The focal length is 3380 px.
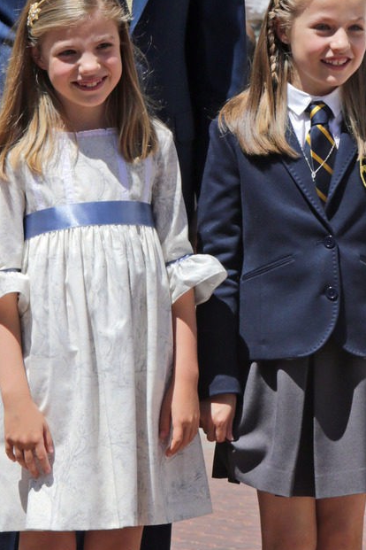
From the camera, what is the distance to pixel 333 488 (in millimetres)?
6301

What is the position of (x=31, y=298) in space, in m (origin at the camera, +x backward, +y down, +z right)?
(-6.19, 0.04, -0.28)

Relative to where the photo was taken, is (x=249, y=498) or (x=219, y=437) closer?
(x=219, y=437)

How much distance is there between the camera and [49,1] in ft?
20.3

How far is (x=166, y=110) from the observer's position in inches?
259

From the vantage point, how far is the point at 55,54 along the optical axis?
621cm

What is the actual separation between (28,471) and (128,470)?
0.19 meters

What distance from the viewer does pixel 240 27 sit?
6806 millimetres

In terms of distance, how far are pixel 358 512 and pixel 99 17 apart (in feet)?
3.52

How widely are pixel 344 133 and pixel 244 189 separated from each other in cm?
23

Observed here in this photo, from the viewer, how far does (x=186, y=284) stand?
20.5 feet

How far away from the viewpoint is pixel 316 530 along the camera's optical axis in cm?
649

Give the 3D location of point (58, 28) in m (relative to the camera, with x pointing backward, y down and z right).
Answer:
(-6.17, -0.45, -0.23)

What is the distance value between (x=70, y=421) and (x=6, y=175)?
1.55 ft

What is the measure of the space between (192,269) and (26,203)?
1.08ft

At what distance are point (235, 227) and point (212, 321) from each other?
0.66 ft

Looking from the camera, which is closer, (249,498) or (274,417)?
(274,417)

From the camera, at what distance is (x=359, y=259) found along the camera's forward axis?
638 cm

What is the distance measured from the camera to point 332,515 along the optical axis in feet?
21.1

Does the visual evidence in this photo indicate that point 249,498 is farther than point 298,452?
Yes

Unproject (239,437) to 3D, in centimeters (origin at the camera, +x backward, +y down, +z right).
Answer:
(-639, 31, 11)
